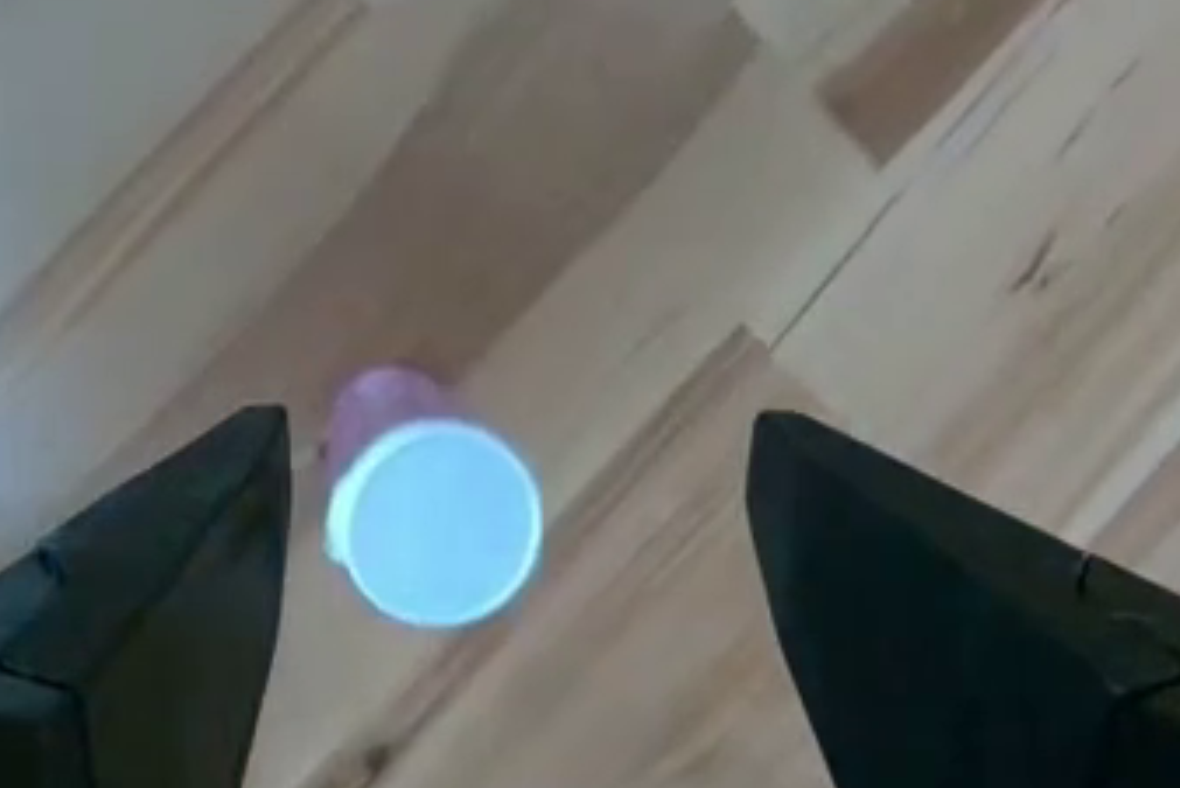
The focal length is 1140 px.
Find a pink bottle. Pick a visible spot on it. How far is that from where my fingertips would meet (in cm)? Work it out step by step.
Where the fingertips would meet: at (542, 467), depth ≈ 11.0 cm
Pink bottle: at (432, 516), depth ≈ 16.3 cm
Forward = object depth − fingertip depth = 16.3 − 11.0 = 5.3 cm
Right of the fingertips ≈ -1.1 cm
Down from the fingertips ≈ 1.7 cm
Total distance = √(forward² + right² + down²) = √(5.3² + (-1.1)² + 1.7²) = 5.7 cm
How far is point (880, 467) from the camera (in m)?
0.09
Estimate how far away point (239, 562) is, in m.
0.09
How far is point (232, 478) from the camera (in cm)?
8.6
